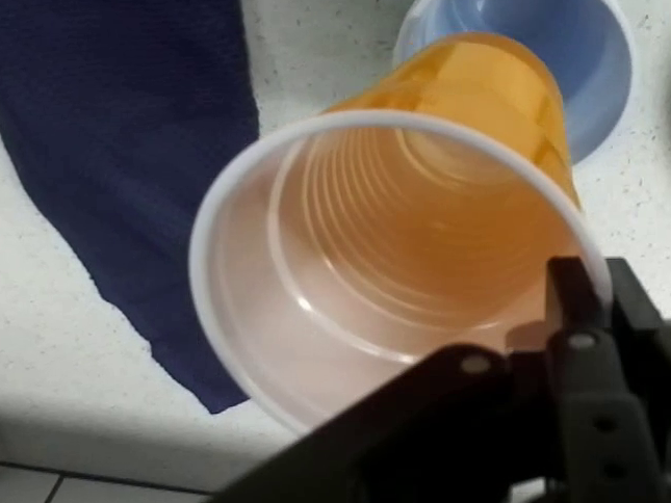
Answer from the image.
depth of point (362, 168) = 24 centimeters
point (358, 302) z distance from camera = 21 centimeters
dist point (33, 474) to point (358, 302) = 55 centimeters
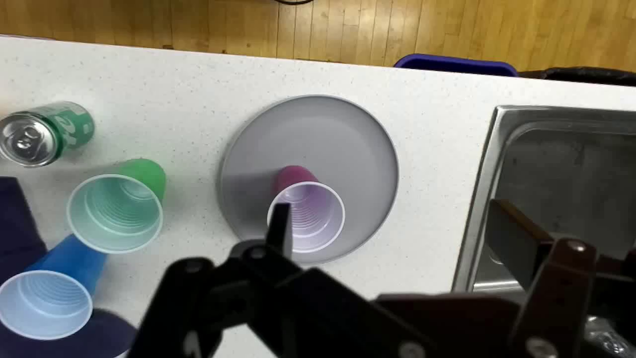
depth of point (242, 116) = 49 centimeters
point (400, 286) z distance from camera = 65 centimeters
dist point (409, 28) to point (358, 148) = 112 centimeters
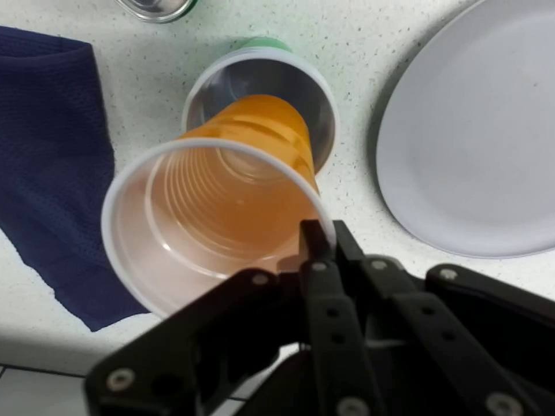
depth of point (485, 193) = 41 centimeters
point (312, 331) z distance from camera = 9 centimeters
dist point (312, 331) to point (338, 197) = 33 centimeters
